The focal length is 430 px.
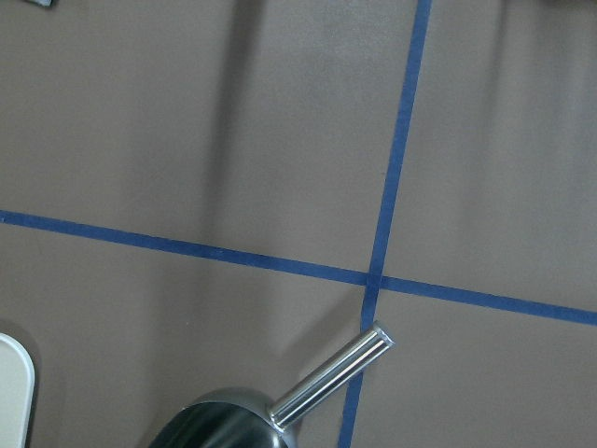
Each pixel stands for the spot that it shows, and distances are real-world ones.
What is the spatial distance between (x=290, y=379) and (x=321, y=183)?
14.9 cm

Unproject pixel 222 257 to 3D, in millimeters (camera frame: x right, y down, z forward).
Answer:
(-58, 26, 324)

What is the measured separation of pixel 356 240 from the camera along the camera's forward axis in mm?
319

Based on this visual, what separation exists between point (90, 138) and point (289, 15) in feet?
0.572

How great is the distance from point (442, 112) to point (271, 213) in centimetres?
14.5

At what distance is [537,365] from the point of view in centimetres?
31.7

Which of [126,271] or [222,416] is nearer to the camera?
[222,416]

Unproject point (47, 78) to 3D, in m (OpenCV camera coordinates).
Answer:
(-0.191, -0.109, 0.325)

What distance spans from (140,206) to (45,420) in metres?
0.183

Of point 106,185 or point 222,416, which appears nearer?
point 222,416

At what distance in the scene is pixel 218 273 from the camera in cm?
32.4

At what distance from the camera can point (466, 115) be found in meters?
0.313

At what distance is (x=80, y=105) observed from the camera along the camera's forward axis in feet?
1.064

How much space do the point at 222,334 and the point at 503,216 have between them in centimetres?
22.5

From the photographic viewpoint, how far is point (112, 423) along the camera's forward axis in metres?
0.331

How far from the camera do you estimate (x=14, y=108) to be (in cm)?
32.6

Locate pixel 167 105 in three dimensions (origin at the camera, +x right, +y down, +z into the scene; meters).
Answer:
(-0.099, -0.087, 0.322)

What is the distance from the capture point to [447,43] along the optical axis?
31.2 centimetres

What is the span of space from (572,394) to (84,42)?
1.467 ft

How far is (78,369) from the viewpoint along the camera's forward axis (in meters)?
0.331

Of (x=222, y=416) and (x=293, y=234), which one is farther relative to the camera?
(x=293, y=234)
